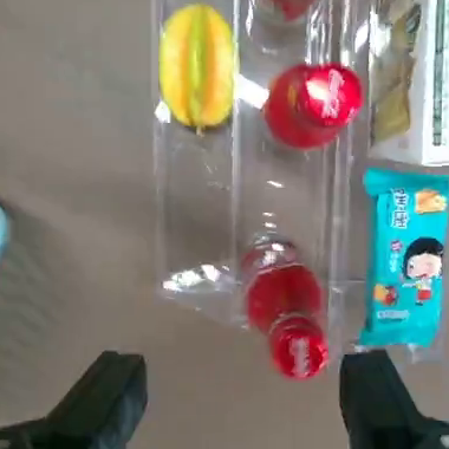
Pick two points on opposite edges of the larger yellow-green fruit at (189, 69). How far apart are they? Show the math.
Physical span ~ 6.6 cm
Edge pixels: (160, 69), (235, 69)
Span in the image = 235 - 160 = 75 px
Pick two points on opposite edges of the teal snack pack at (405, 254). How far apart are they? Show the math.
Physical span ~ 11.7 cm
Edge pixels: (403, 344), (407, 174)
Span in the image = sqrt((407 - 403)**2 + (344 - 174)**2) = 170 px
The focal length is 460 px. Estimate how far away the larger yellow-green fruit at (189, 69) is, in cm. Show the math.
Distance from the camera = focal length * physical span / span in the image = 460 * 6.6 / 75 = 40.5 cm
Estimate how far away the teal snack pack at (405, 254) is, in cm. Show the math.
Distance from the camera = focal length * physical span / span in the image = 460 * 11.7 / 170 = 31.7 cm
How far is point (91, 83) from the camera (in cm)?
43.8
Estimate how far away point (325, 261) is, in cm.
48.7
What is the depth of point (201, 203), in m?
0.466
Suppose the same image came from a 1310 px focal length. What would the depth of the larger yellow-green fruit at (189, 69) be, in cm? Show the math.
Distance from the camera = focal length * physical span / span in the image = 1310 * 6.6 / 75 = 115.3 cm
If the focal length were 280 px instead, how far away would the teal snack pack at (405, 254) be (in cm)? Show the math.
Distance from the camera = focal length * physical span / span in the image = 280 * 11.7 / 170 = 19.3 cm
